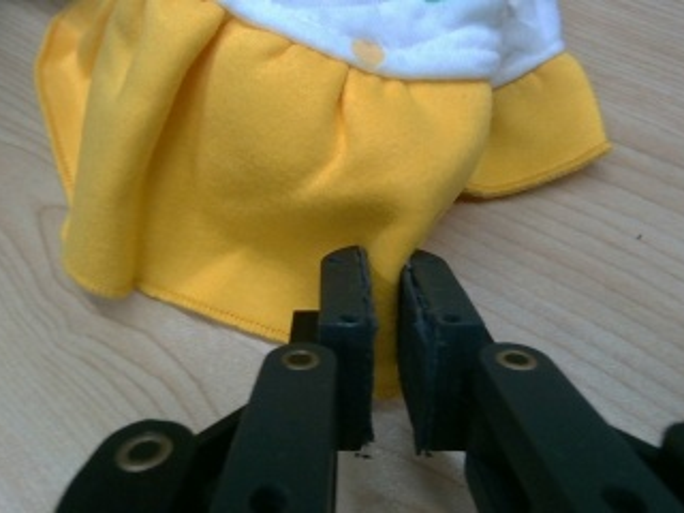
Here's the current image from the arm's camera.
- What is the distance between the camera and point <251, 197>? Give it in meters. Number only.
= 0.097
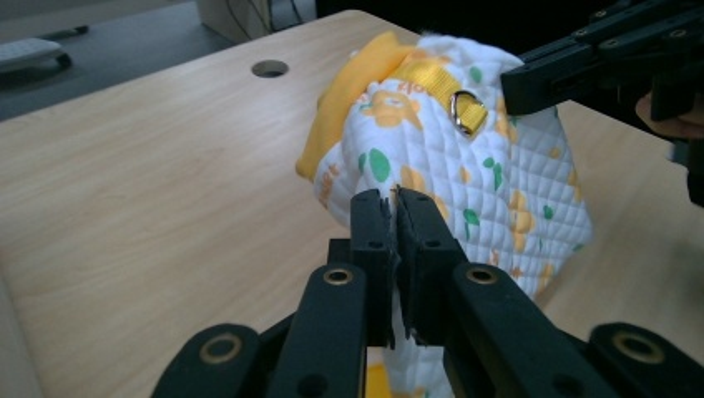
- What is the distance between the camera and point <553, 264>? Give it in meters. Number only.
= 0.226
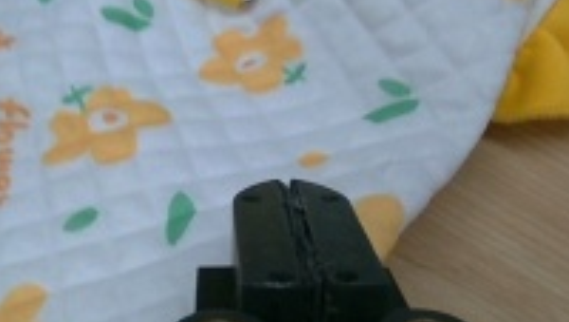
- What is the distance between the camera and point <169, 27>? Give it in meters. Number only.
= 0.175
